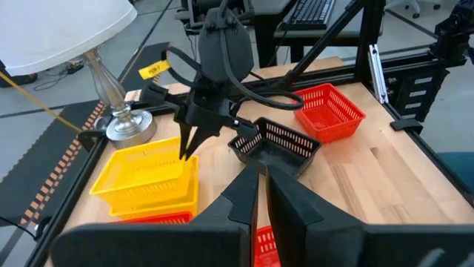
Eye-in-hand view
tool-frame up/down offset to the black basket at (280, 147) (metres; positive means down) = 0.15
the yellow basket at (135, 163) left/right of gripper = left
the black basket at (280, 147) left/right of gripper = right
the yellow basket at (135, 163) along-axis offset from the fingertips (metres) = 0.34
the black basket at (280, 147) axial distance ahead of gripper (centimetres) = 39
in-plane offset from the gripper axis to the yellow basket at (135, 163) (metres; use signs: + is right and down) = -0.22, 0.16
